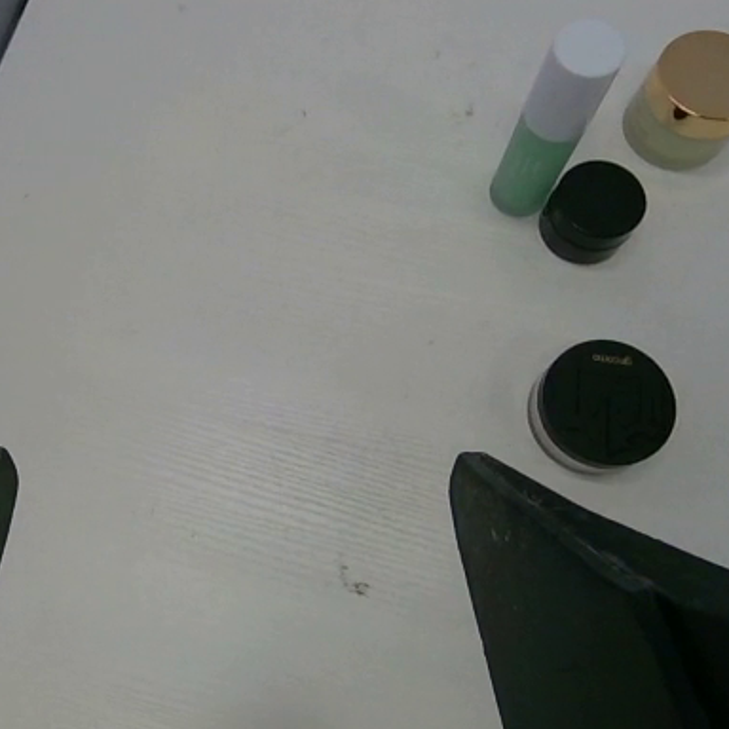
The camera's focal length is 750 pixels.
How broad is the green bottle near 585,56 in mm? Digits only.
29
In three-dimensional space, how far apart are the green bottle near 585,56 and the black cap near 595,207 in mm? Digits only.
91
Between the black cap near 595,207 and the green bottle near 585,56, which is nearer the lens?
green bottle
